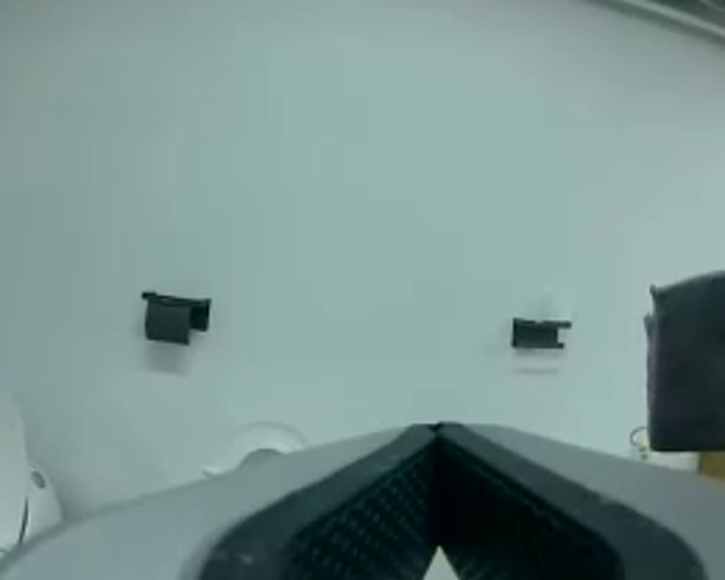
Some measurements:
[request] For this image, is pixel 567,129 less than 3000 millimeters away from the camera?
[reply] Yes.
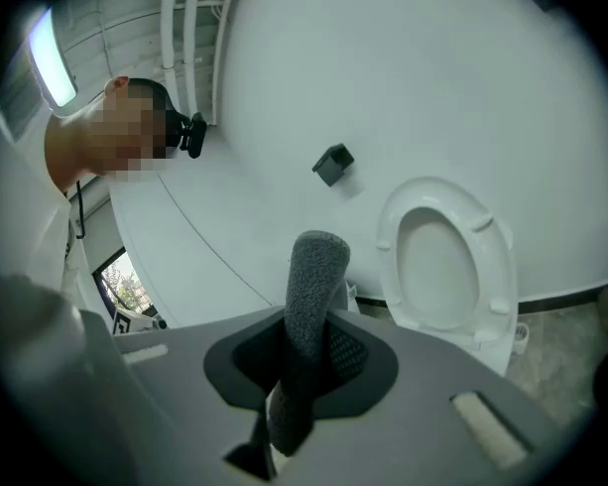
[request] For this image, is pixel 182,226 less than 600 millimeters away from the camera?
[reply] No.
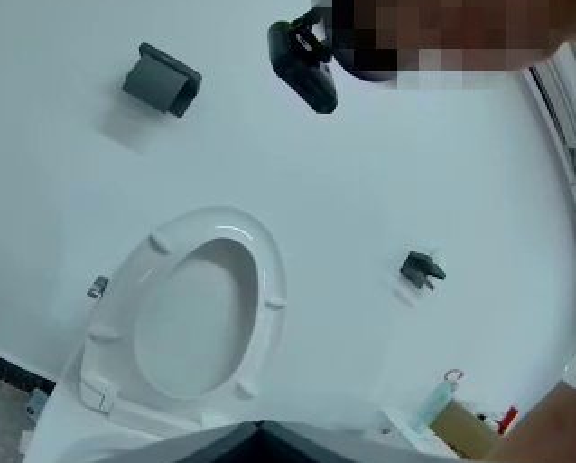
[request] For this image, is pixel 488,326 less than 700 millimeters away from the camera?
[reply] No.
